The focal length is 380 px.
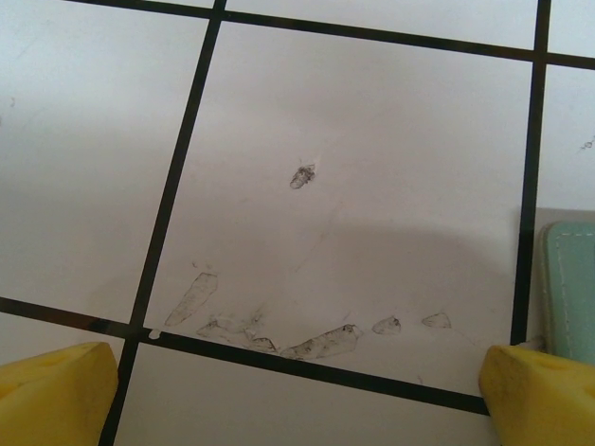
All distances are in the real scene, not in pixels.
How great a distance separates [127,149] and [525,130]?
0.12 meters

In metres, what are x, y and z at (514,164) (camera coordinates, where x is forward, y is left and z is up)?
(0.105, -0.061, 0.017)

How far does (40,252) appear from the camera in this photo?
10.6cm

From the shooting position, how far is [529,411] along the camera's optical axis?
0.252ft

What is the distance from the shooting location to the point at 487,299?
0.323 feet

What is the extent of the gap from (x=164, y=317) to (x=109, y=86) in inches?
2.90

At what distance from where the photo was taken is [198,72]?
0.12 metres

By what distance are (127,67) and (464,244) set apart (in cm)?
11.4

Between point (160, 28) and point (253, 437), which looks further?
point (160, 28)

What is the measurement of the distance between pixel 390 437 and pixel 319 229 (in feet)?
0.18

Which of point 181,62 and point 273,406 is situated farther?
point 181,62

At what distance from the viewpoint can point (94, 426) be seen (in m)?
0.09

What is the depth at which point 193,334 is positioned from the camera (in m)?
0.10

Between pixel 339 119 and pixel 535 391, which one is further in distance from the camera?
pixel 339 119

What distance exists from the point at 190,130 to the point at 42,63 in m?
0.06

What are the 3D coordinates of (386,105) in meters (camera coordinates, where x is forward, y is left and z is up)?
(0.111, -0.026, 0.035)

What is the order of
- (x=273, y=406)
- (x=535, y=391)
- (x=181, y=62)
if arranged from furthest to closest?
(x=181, y=62) > (x=273, y=406) > (x=535, y=391)

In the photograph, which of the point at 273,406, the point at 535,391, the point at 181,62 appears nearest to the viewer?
the point at 535,391

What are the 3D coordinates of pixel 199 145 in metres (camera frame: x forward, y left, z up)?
(0.111, 0.029, 0.023)

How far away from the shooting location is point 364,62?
0.373 feet

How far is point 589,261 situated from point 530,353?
0.04 meters

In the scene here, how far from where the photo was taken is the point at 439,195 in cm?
10.4

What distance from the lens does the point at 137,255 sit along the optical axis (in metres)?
0.10
